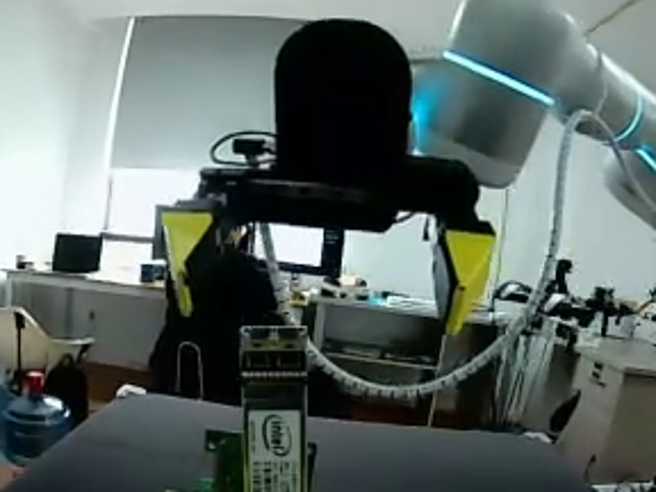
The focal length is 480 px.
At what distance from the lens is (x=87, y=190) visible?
3026 mm

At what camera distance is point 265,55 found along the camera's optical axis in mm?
3044

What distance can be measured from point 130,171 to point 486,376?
2677 mm

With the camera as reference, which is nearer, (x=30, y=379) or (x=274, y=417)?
(x=274, y=417)

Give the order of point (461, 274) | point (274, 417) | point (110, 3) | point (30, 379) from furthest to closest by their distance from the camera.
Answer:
point (110, 3) → point (30, 379) → point (461, 274) → point (274, 417)

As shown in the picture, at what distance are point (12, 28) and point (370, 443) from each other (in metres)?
2.852

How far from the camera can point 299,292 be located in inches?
103.89

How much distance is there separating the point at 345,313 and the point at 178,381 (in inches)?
49.31

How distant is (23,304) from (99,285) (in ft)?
2.374

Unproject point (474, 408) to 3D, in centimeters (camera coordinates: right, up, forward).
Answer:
(97.1, -101.4, 287.0)

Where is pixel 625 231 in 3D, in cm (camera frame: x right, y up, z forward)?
(207.9, 18.9, 289.9)

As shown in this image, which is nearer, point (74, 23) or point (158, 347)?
point (158, 347)

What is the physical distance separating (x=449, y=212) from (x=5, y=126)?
2.843 meters

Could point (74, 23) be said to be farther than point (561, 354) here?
Yes

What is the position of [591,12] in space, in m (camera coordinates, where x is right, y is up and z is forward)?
(1.500, 1.377, 2.196)

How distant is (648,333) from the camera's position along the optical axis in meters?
2.550

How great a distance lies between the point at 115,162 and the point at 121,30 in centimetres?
104.0

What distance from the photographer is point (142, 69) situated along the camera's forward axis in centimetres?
304.7

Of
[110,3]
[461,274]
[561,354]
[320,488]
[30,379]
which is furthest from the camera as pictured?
[110,3]

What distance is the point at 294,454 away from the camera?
0.331 feet

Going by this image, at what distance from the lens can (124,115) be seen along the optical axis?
9.981ft

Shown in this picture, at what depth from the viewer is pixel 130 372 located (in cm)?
300.8

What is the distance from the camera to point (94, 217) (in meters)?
3.025
